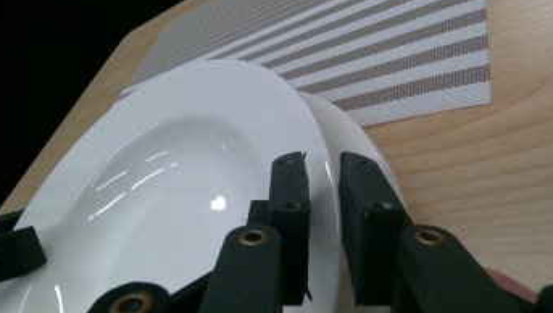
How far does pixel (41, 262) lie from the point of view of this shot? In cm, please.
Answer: approx. 19.3 cm
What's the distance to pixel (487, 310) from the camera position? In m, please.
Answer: approx. 0.049 m
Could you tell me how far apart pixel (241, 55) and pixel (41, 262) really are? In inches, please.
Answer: approx. 9.3 in
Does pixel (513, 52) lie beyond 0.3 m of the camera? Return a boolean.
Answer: false
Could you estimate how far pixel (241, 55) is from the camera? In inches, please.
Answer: approx. 13.6 in
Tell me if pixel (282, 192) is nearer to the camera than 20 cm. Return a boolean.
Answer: true
